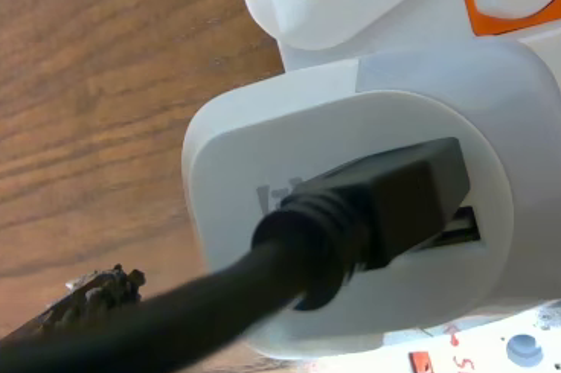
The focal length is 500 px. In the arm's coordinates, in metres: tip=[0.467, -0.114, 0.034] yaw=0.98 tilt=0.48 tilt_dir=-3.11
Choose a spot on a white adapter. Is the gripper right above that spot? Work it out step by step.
White adapter: pixel (340, 111)
Where the gripper would land: (337, 300)
Offset right in the image ~ 0.006 m
Offset up in the image ~ 0.038 m
Image right, in the arm's axes = (cos(yaw), sin(yaw)) = (cos(0.98), sin(0.98)) = (0.557, 0.830)
Image up, in the arm's axes = (-sin(yaw), cos(yaw)) = (-0.830, 0.557)
Move = offset right * image right + offset up * image up = 0.006 * (0.557, 0.830) + 0.038 * (-0.830, 0.557) = (-0.028, 0.026) m
Goal = tip + move = (0.467, -0.114) + (-0.028, 0.026) = (0.439, -0.088) m
Distance to move = sqrt((-0.028)**2 + 0.026**2) = 0.038 m
Lined up (within 0.02 m)? 0.038 >= 0.02, so no
